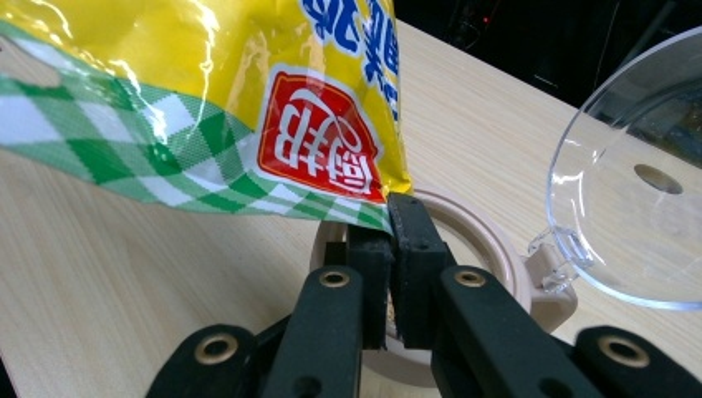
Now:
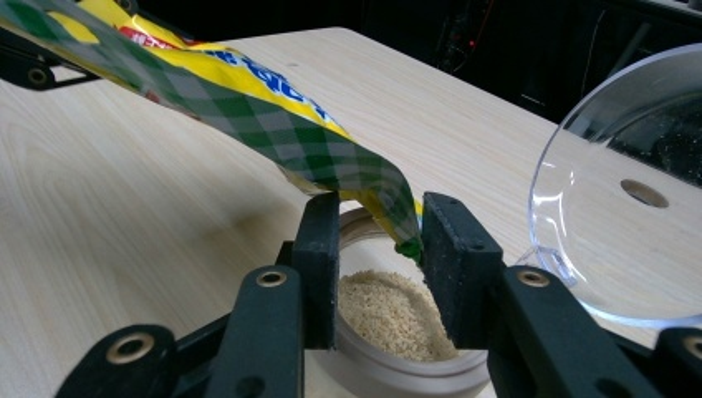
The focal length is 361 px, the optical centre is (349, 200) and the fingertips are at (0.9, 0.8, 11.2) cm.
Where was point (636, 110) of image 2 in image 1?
[656, 94]
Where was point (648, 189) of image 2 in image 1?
[662, 176]
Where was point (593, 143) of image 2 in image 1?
[612, 128]
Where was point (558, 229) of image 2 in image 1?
[577, 210]
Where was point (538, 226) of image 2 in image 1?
[557, 205]
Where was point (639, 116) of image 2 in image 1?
[659, 101]
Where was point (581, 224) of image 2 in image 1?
[600, 206]
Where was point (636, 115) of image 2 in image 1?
[656, 99]
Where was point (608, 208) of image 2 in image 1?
[621, 192]
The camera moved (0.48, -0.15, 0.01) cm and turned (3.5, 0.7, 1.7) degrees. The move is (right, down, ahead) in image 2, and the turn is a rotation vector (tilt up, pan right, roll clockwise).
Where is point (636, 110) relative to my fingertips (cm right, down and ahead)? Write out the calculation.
In image 1: (656, 94)
Lens distortion: small
Corrected for the turn = (656, 94) rotated by (-3.5, -0.7, -1.7) degrees = (641, 110)
Disparity in x = 641 - 636 = 5 px, too small to triangulate
Estimated depth: about 12.2 cm
Right of the camera = (x - centre x) * depth / focal length = (636 - 349) * 12.2 / 361 = 9.7 cm
Down from the camera = (y - centre y) * depth / focal length = (110 - 200) * 12.2 / 361 = -3.0 cm
Offset = (right, down, depth) - fingertips = (9.7, -3.0, 12.2) - (0.9, 0.8, 11.2) = (8.8, -3.8, 1.0) cm
Between the fingers? no
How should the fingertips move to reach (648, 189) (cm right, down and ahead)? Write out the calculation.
In image 1: (662, 176)
Lens distortion: small
Corrected for the turn = (662, 176) rotated by (-3.5, -0.7, -1.7) degrees = (653, 189)
Disparity in x = 653 - 648 = 5 px, too small to triangulate
Estimated depth: about 12.2 cm
Right of the camera = (x - centre x) * depth / focal length = (648 - 349) * 12.2 / 361 = 10.1 cm
Down from the camera = (y - centre y) * depth / focal length = (189 - 200) * 12.2 / 361 = -0.4 cm
Offset = (right, down, depth) - fingertips = (10.1, -0.4, 12.2) - (0.9, 0.8, 11.2) = (9.2, -1.2, 1.0) cm
Between the fingers? no
